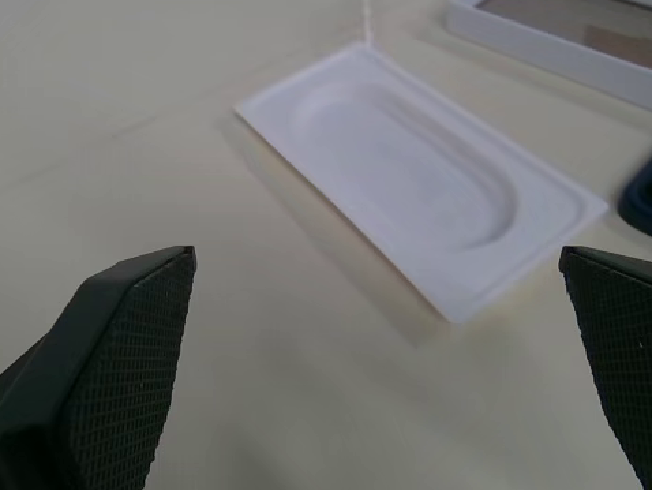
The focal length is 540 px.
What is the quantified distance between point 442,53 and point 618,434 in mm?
260

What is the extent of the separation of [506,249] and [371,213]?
2.29 inches

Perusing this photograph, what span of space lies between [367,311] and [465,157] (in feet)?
0.309

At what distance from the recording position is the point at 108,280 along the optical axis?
0.078 meters

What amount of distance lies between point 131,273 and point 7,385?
0.024 meters

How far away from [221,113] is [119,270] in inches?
8.71

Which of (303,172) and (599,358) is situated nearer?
(599,358)

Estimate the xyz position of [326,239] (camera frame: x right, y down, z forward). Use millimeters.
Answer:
(0, -2, 229)

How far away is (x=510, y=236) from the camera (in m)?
0.219

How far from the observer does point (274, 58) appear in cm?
31.7

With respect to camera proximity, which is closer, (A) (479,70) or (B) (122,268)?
(B) (122,268)

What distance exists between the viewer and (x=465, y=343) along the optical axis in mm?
192

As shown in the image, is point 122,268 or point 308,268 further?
point 308,268

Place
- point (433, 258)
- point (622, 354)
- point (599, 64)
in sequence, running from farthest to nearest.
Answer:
point (599, 64) → point (433, 258) → point (622, 354)

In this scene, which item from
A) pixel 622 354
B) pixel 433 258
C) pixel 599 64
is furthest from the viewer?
pixel 599 64

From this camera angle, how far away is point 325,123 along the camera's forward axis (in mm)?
276

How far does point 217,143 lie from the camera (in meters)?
0.275

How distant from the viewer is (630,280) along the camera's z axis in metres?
0.080

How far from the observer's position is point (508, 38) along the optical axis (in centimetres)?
29.5

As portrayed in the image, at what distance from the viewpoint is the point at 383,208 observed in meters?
0.237

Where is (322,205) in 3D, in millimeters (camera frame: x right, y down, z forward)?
(-1, -18, 242)

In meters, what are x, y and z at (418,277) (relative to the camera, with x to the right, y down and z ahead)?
(0.036, 0.013, 0.212)

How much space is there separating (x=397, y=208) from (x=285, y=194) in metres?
0.052
